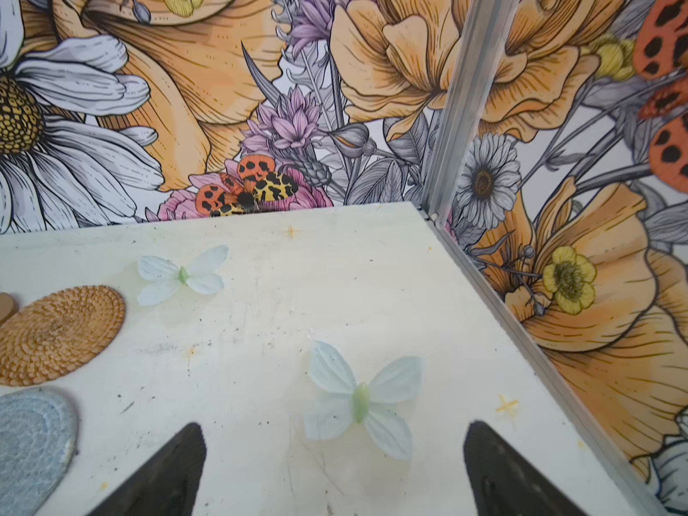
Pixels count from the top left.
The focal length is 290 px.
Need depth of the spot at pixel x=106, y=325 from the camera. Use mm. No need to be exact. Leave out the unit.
268
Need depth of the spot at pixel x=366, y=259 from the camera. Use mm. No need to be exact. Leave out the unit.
372
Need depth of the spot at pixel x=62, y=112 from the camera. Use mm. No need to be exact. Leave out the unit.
329
